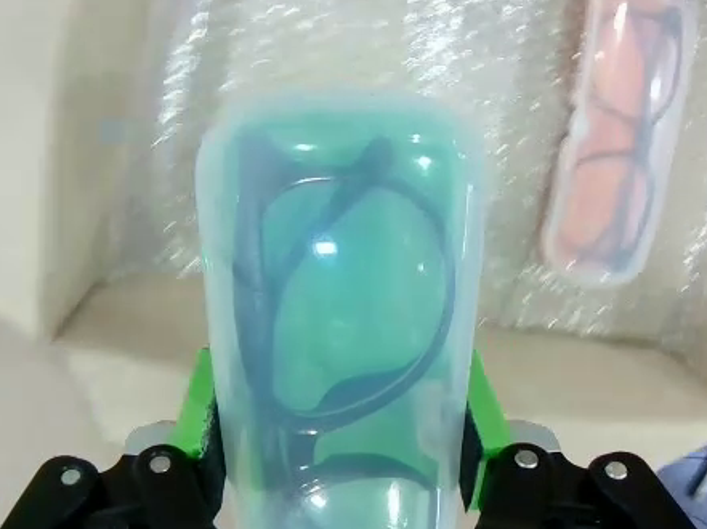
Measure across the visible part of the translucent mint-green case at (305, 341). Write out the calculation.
True span ≈ 5.4 cm
Endpoints: (212, 345), (472, 334)
Apparent span = √((472 − 212)² + (345 − 334)²) = 260 px
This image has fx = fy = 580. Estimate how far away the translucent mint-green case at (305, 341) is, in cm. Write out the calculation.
Depth = focal length × true span / apparent span = 580 × 5.4 / 260 = 12.0 cm
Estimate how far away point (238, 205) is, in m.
0.11
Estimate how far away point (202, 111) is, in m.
0.27
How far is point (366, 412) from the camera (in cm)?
11.6
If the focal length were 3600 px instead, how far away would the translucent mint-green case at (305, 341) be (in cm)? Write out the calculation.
Depth = focal length × true span / apparent span = 3600 × 5.4 / 260 = 74.8 cm
